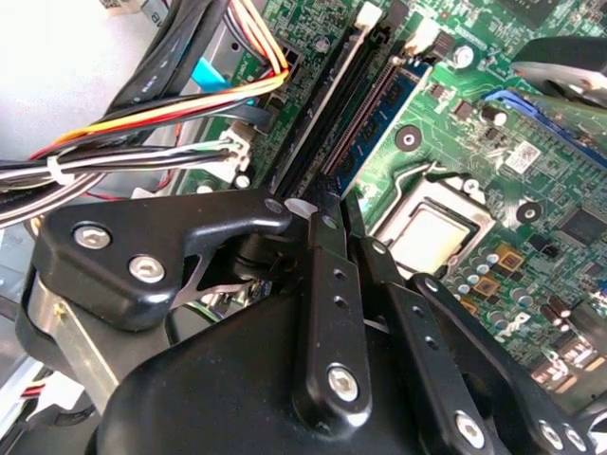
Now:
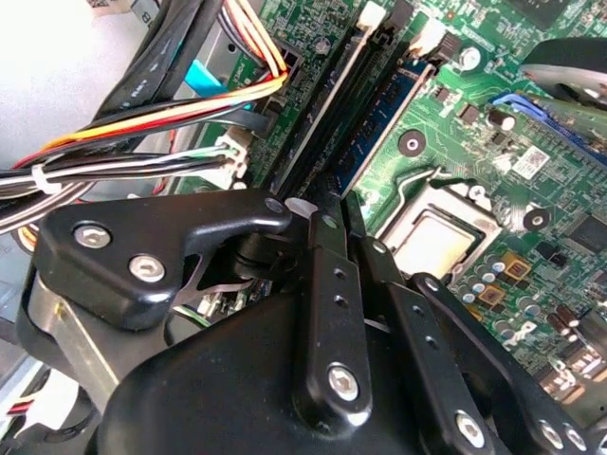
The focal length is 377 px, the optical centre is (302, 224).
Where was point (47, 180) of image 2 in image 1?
[62, 171]
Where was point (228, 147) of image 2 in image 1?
[231, 141]
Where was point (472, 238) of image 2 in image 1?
[467, 230]
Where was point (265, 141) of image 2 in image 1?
[267, 136]
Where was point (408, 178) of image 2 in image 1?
[405, 172]
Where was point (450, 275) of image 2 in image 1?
[445, 266]
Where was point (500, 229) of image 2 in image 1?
[494, 222]
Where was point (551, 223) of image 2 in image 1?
[543, 216]
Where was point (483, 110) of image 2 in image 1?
[476, 106]
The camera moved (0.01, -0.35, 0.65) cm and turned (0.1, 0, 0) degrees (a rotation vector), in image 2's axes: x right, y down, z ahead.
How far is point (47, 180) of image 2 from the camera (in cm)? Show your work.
Same point in image 1: (62, 171)
Lens distortion: small
With the camera's turn undone = (62, 171) rotated by (-0.1, 0, 0) degrees = (62, 172)
Disparity in x = 62 - 47 = 15 px
Pixels from centre = 62 - 302 = -240 px
Depth = (focal length × move right - pixels from centre × move ahead) / disparity = (377 × 0.01 - (-240) × 0.65) / 15 = (3.77 - (-156)) / 15 = 159.77 / 15 = 10.7 cm
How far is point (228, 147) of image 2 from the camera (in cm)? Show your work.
Same point in image 1: (231, 141)
Lens distortion: small
With the camera's turn undone = (231, 141) rotated by (-0.1, 0, 0) degrees = (231, 142)
Disparity in y = 142 - 147 = -5 px, too small to triangulate
Depth ≈ 14.2 cm
